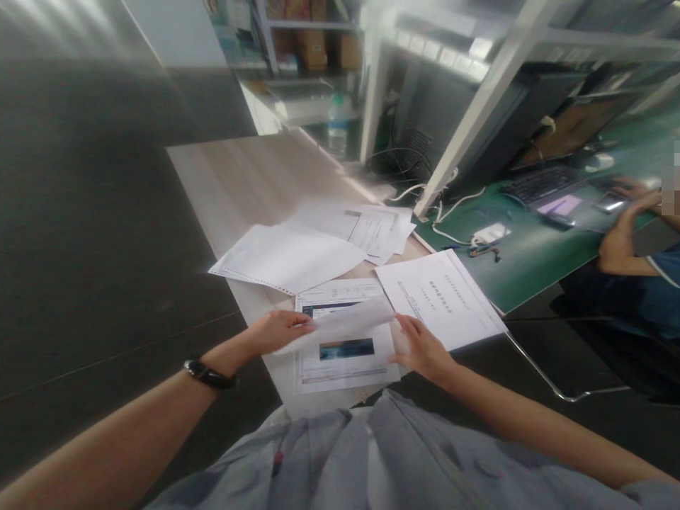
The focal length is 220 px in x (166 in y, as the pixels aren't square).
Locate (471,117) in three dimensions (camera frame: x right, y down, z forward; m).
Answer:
(0.235, -0.325, 0.374)

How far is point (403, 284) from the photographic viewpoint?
56.6 cm

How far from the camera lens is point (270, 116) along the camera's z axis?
1093mm

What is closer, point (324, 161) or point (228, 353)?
point (228, 353)

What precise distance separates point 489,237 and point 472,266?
0.147 meters

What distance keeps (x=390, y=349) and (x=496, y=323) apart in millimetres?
271

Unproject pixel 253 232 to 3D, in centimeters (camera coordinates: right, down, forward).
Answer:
(-23.8, -8.5, 66.9)

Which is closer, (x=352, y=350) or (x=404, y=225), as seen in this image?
(x=352, y=350)

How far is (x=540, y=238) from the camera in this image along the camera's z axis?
640 millimetres

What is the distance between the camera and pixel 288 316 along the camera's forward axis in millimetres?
349

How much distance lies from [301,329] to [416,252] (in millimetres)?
424

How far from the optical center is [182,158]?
86.2 centimetres

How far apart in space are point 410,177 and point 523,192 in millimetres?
440

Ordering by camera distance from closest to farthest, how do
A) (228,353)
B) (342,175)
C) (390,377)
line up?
(228,353), (390,377), (342,175)

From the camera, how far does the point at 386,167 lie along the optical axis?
0.772m

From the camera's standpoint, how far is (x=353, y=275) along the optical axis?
0.578m

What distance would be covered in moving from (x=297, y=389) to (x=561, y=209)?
1.093m

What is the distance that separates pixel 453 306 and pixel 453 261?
0.529 feet

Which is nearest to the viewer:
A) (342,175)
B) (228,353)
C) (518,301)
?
(228,353)

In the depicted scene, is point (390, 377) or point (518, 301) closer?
point (390, 377)

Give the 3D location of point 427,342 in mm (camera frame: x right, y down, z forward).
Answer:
(150, 197, 364)

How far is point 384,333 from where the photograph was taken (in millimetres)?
500

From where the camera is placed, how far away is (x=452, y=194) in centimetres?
64.7
